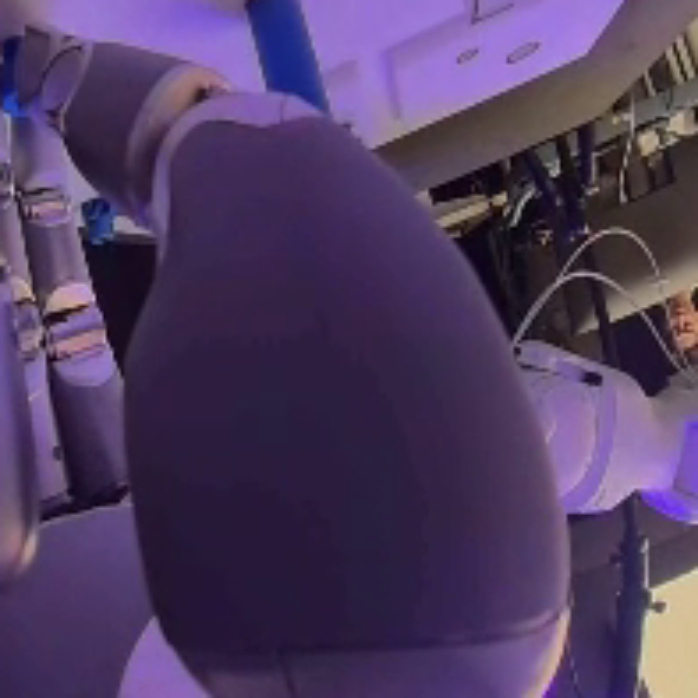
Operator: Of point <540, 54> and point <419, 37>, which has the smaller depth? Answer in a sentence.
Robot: Looking at point <540, 54> and point <419, 37>, what sits nearer the lens is point <419, 37>.
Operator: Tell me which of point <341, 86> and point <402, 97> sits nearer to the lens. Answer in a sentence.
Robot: Between point <341, 86> and point <402, 97>, the one more in the foreground is point <341, 86>.
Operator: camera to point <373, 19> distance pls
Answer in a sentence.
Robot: The camera is separated from point <373, 19> by 0.181 metres.
